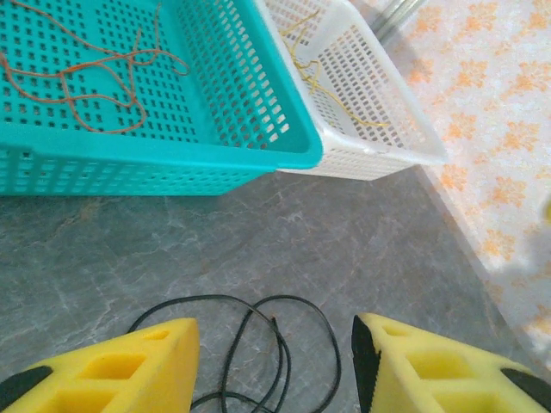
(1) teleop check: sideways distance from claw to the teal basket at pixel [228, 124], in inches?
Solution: Left: 1.9 in
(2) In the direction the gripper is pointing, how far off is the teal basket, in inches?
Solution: Around 10.7 in
